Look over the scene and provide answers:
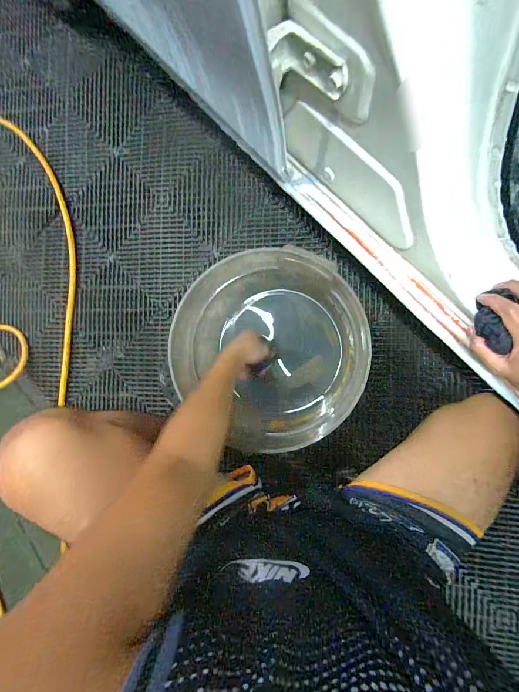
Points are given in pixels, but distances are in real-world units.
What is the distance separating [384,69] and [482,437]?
0.486m

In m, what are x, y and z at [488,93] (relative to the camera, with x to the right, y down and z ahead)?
(0.199, -0.220, 0.289)

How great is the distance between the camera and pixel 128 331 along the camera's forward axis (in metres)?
0.869

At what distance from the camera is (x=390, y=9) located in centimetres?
24.0

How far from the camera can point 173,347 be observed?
53.9cm

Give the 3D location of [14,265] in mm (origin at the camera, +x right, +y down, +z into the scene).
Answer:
(-670, -220, 922)

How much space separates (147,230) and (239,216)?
0.796ft

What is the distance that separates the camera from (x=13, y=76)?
3.066 feet

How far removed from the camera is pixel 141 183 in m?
0.875

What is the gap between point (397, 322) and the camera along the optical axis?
0.762 m

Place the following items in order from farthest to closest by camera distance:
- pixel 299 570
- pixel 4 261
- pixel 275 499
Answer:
1. pixel 4 261
2. pixel 275 499
3. pixel 299 570

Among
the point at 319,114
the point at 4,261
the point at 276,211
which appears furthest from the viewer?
the point at 4,261

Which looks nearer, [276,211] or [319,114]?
[319,114]

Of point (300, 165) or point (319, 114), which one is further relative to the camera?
point (300, 165)

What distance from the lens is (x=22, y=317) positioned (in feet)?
2.978

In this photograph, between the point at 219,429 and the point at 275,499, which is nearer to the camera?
the point at 219,429

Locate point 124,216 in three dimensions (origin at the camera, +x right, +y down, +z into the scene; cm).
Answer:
(-35.4, -34.0, 88.3)

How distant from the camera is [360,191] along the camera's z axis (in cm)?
44.8

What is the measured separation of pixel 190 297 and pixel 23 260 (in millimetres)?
666

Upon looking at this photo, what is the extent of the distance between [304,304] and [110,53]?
2.713ft

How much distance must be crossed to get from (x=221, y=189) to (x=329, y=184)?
43.5 cm

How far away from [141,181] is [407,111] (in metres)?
0.751

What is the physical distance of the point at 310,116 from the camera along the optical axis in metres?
0.416
